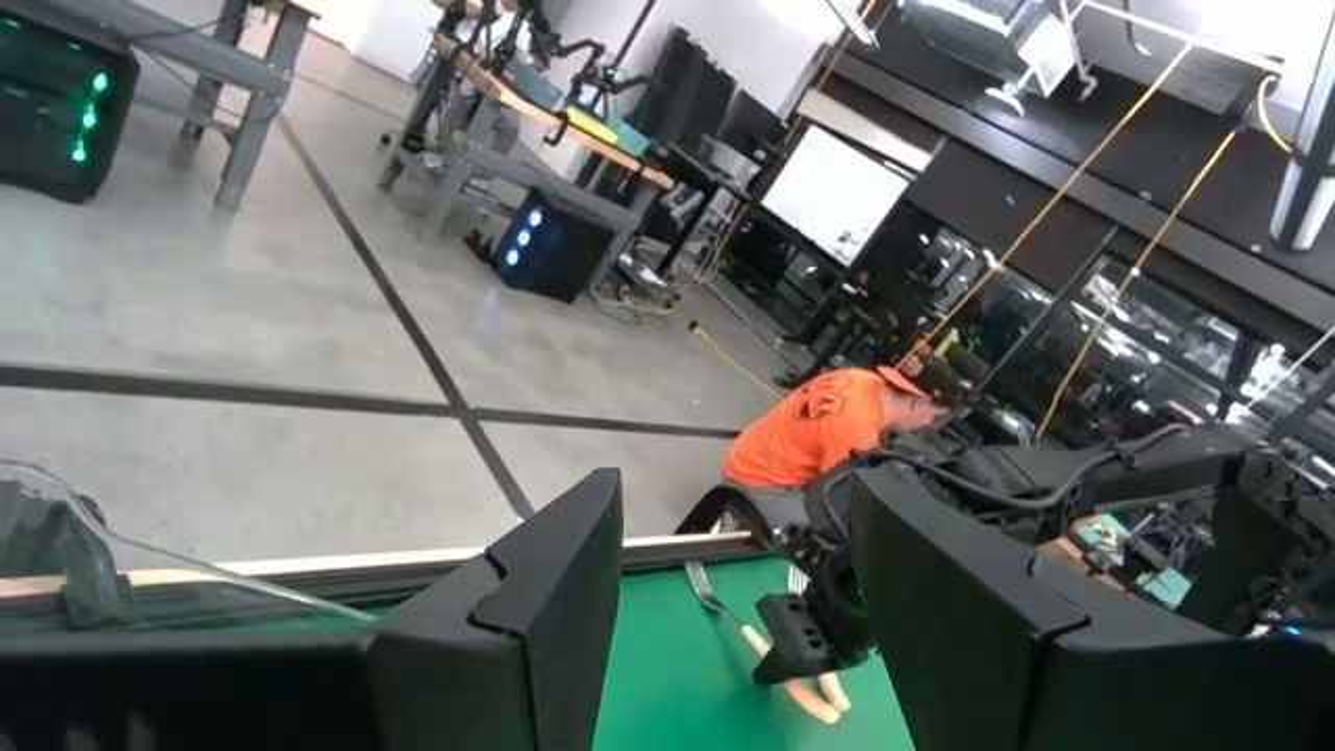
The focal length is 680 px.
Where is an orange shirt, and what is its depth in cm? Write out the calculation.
Pixel: (822, 426)
Opposite edges: (726, 475), (881, 393)
Apparent size = sqrt((881 - 726)^2 + (475 - 393)^2) = 175 px
Actual size: about 63.9 cm
Depth = focal length * actual size / apparent size = 680 * 63.9 / 175 = 248.3 cm
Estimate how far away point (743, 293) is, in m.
5.80
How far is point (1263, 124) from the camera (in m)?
4.05
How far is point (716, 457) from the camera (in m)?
3.14
